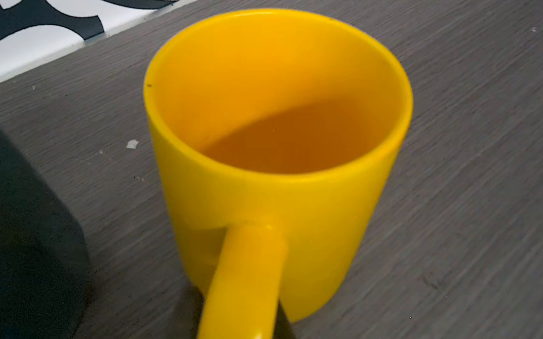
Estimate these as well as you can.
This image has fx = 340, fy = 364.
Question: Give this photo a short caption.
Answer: Empty mug on a wood-grain surface

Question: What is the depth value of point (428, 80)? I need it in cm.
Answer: about 24.8 cm

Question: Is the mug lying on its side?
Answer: No, the mug is standing upright.

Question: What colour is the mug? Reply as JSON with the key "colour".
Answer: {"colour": "yellow"}

